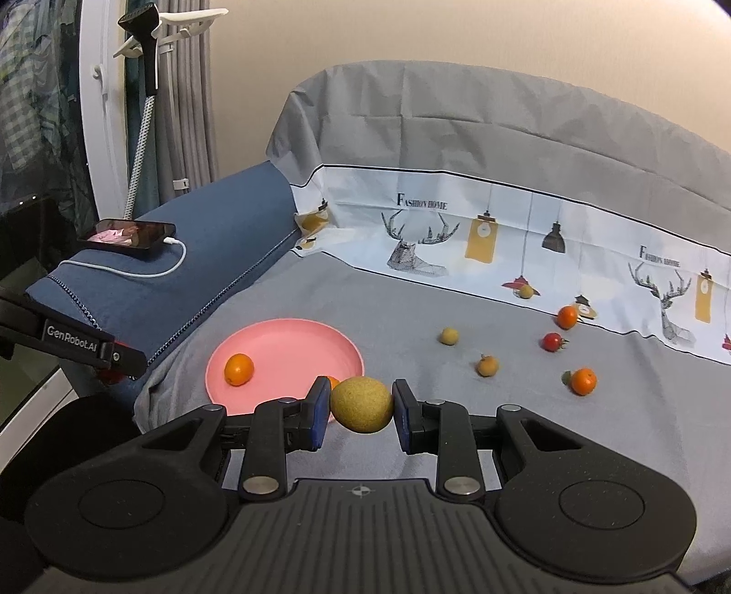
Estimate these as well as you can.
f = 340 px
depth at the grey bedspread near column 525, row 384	429 millimetres
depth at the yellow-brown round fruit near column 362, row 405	123 millimetres
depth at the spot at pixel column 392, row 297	602 millimetres
